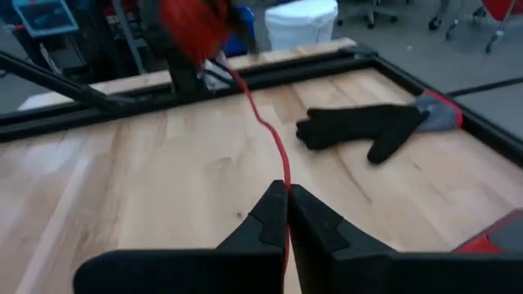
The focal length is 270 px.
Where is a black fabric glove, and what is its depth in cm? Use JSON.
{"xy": [384, 122], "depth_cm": 36.2}
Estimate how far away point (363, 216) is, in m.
0.270
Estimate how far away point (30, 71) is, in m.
0.392
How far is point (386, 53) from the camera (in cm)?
241.6
